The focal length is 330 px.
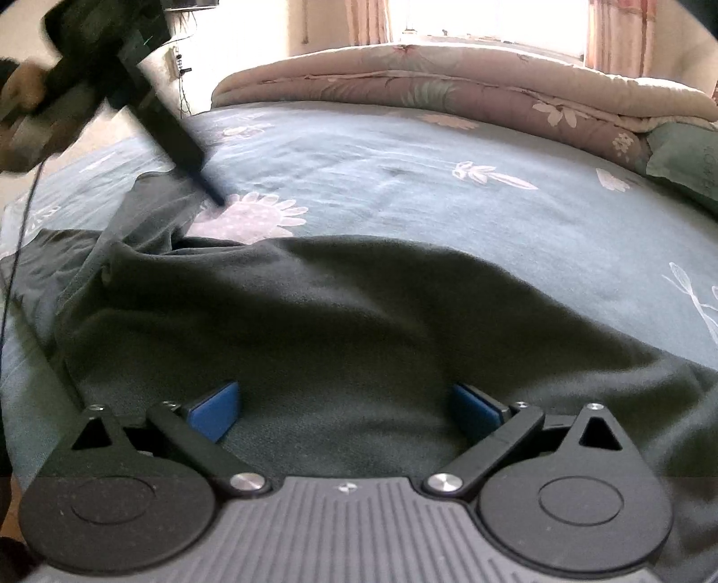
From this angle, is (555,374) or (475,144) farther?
(475,144)

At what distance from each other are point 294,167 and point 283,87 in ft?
2.894

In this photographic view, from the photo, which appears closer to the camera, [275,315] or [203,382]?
[203,382]

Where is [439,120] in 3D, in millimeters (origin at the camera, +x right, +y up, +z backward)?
(202, 420, -650)

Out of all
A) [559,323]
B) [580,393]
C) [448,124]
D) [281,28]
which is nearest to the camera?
[580,393]

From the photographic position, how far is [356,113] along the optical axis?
0.710 metres

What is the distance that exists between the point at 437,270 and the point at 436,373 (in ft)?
0.210

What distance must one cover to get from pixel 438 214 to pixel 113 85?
0.921 feet

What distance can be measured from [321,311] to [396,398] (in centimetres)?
5.9

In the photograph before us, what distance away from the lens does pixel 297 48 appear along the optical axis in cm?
201.1

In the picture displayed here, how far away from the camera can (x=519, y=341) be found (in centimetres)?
16.4

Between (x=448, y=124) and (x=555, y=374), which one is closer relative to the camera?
(x=555, y=374)

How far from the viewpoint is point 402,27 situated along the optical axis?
1835mm

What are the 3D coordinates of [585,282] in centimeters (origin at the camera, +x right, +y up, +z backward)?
(18.3, 2.0, -21.4)

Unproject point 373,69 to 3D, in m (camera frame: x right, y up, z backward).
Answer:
(0.071, 0.713, -0.819)

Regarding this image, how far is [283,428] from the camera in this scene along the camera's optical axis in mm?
138

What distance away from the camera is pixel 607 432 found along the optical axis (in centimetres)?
6.4

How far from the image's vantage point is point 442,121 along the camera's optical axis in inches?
25.58

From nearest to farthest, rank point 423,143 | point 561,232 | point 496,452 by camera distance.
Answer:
point 496,452 → point 561,232 → point 423,143

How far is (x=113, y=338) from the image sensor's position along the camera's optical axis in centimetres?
14.8

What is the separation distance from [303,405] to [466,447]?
0.243 ft

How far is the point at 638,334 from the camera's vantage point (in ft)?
0.555

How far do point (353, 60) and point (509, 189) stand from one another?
81.5 centimetres
